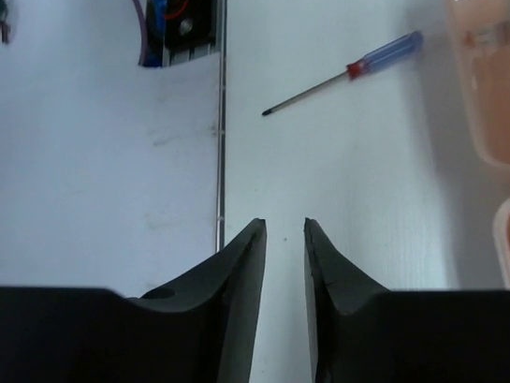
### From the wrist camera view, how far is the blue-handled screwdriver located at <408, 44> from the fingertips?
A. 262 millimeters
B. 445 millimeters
A.

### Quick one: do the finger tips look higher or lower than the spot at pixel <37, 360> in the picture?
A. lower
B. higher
B.

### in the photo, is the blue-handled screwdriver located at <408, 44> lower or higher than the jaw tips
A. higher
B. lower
A.

